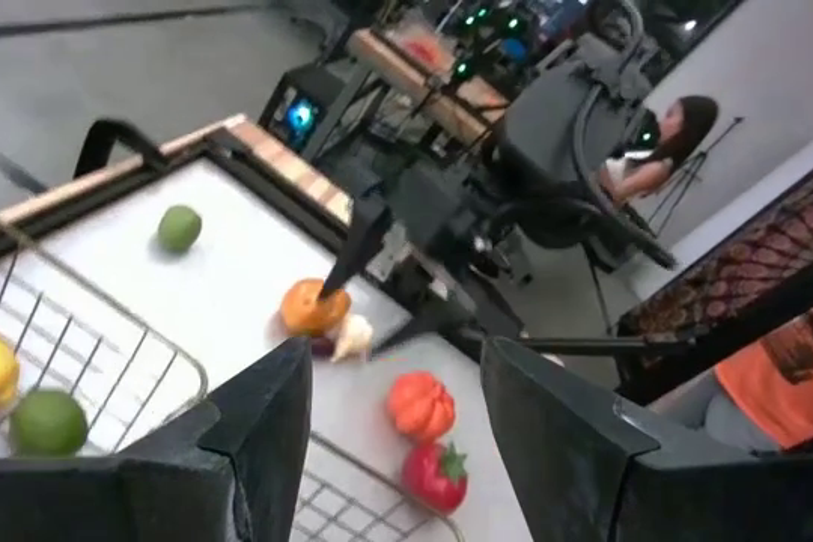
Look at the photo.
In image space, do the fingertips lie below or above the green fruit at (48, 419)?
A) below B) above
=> B
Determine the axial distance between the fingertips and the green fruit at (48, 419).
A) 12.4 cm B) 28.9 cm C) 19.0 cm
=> C
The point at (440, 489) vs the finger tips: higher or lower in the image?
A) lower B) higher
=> A
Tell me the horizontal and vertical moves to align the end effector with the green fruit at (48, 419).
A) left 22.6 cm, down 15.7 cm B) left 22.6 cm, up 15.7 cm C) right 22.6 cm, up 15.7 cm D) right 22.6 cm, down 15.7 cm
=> A
